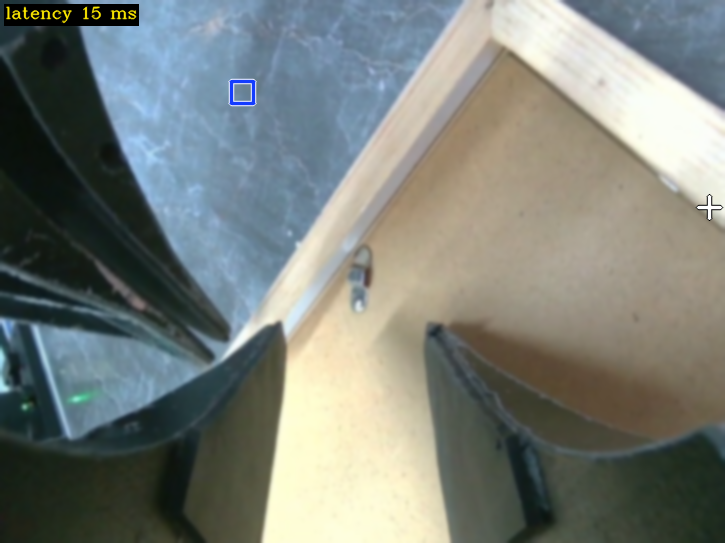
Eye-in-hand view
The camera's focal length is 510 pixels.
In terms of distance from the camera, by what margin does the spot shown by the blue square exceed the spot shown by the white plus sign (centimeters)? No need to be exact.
Roughly 14 centimeters

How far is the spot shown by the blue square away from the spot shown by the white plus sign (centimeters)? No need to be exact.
Roughly 20 centimeters

